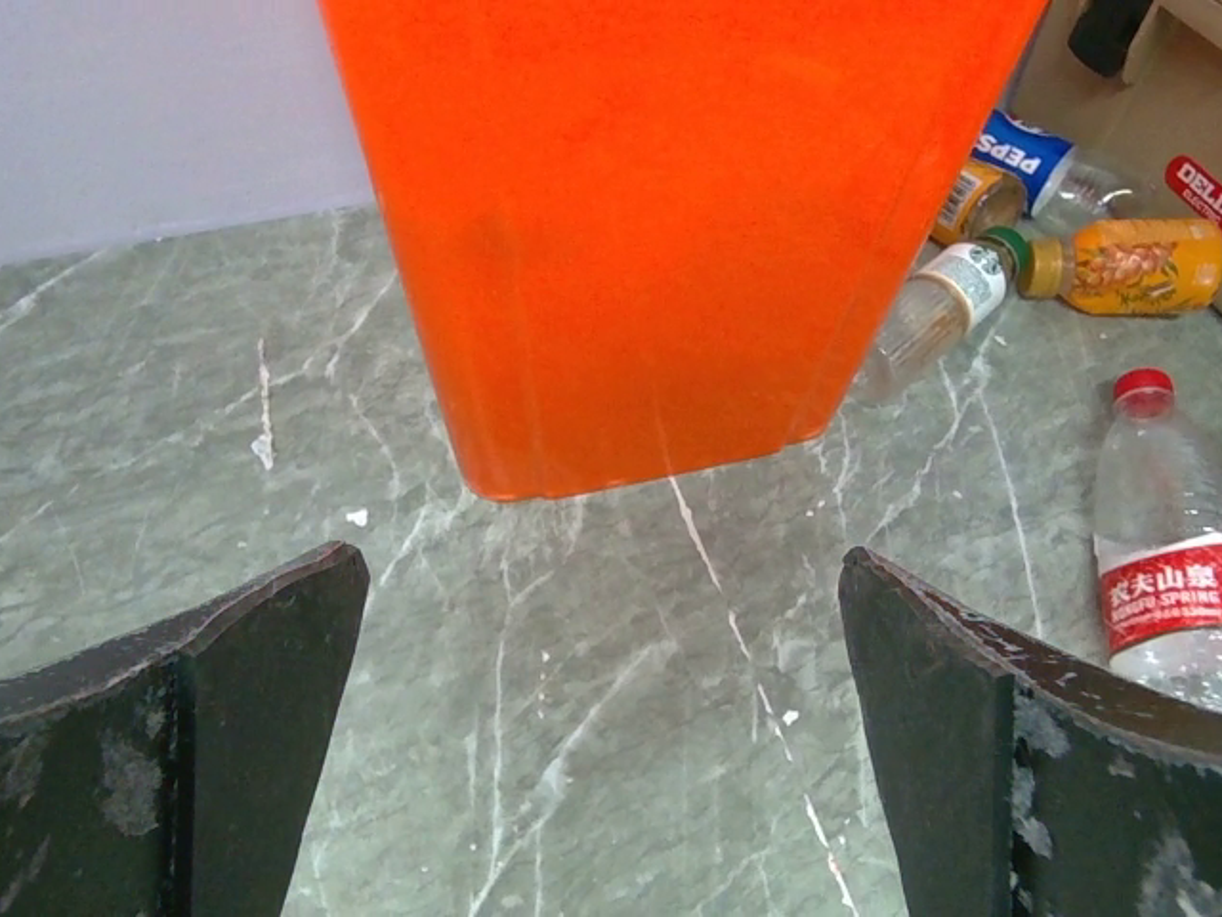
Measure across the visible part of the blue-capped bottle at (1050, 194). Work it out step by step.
Actual size ≈ 6.4 cm
Edge pixels: (1037, 222), (1075, 145)
Size in pixels = sqrt((1075 - 1037)^2 + (222 - 145)^2) = 86 px
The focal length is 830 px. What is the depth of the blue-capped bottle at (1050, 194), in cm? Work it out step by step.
Depth = focal length * actual size / size in pixels = 830 * 6.4 / 86 = 61.8 cm
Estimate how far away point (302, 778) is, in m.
0.123
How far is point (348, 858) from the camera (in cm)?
37.0
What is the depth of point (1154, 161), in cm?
58.8
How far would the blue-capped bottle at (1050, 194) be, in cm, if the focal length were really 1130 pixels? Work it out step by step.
Depth = focal length * actual size / size in pixels = 1130 * 6.4 / 86 = 84.1 cm
